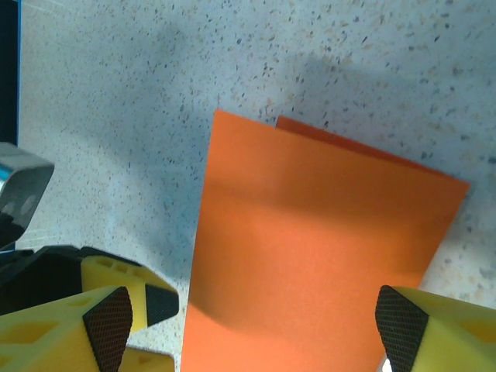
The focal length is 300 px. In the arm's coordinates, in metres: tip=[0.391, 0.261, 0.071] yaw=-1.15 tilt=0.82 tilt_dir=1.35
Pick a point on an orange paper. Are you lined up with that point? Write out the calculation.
Orange paper: pixel (311, 222)
Where the gripper would land, going straight down: (324, 269)
Offset right in the picture ~ -0.004 m
Offset up in the picture ~ 0.020 m
Picture right, in the arm's axes = (cos(yaw), sin(yaw)) = (cos(-1.15), sin(-1.15)) = (0.408, -0.913)
Picture up, in the arm's axes = (-sin(yaw), cos(yaw)) = (0.913, 0.408)
Move = offset right * picture right + offset up * picture up = -0.004 * (0.408, -0.913) + 0.020 * (0.913, 0.408) = (0.017, 0.012) m
Goal = tip + move = (0.391, 0.261) + (0.017, 0.012) = (0.408, 0.273) m
Distance to move = sqrt(0.017**2 + 0.012**2) = 0.021 m
Lined up (within 0.02 m)? 0.021 >= 0.02, so no
